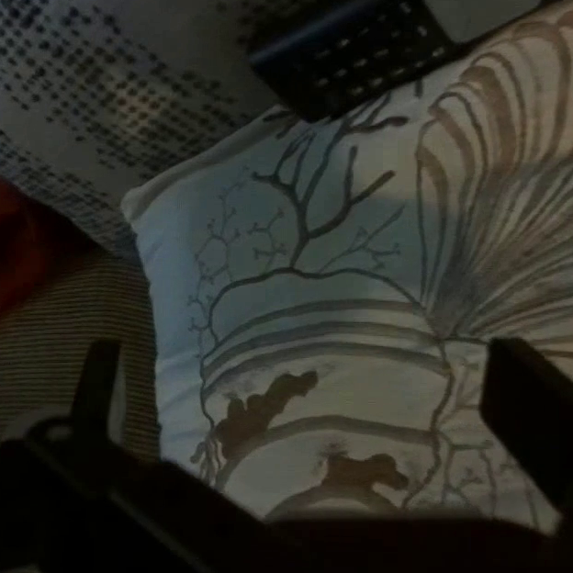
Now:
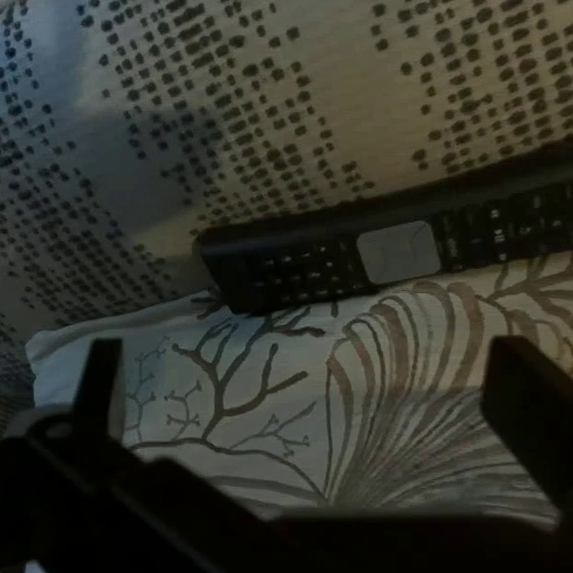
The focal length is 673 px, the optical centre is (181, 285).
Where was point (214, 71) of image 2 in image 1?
out of view
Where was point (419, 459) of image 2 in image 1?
[531, 243]
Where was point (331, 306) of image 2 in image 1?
[415, 85]
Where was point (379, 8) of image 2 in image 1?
out of view
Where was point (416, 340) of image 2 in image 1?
[521, 100]
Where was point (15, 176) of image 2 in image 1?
[41, 34]
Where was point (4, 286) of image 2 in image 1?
[78, 152]
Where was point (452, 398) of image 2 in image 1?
[571, 162]
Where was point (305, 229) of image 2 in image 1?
out of view
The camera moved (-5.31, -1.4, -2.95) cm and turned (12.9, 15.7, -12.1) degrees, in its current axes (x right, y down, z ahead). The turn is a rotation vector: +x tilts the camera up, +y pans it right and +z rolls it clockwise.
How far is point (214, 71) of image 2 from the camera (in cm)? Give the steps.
Same point in image 1: out of view, so can't triangulate
Estimated depth ≈ 30.3 cm
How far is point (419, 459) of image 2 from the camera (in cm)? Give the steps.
Same point in image 1: (531, 243)
Lens distortion: small
Without the rotation = (531, 243) rotated by (-12.9, -15.7, 12.1) degrees = (312, 443)
Parallax in x = 312 − 419 = -107 px
Pixels from centre = 312 − 181 = 131 px
Depth = (focal length × move right − pixels from centre × move ahead) ÷ parallax = (673 × (-5.31) − 131 × (-2.95)) ÷ (-107) = (-3573.63 − (-386.45)) ÷ (-107) = -3187.18 ÷ (-107) = 29.8 cm
